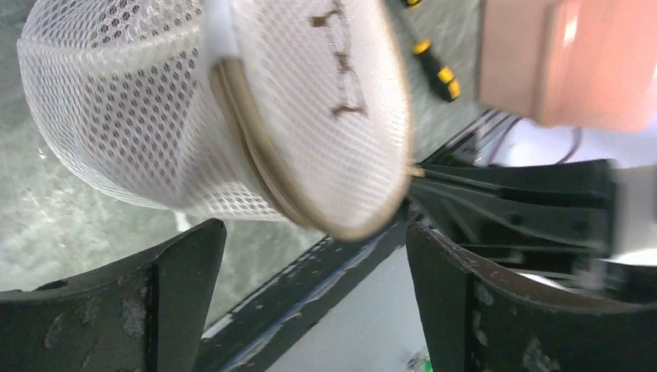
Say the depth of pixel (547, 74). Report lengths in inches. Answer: 16.4 inches
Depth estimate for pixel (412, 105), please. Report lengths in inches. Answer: 16.6 inches
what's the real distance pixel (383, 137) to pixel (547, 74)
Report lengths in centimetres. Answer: 36.3 centimetres
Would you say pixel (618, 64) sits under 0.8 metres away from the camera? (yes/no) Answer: yes
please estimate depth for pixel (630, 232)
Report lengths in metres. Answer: 0.185 metres
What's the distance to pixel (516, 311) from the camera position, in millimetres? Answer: 62 millimetres
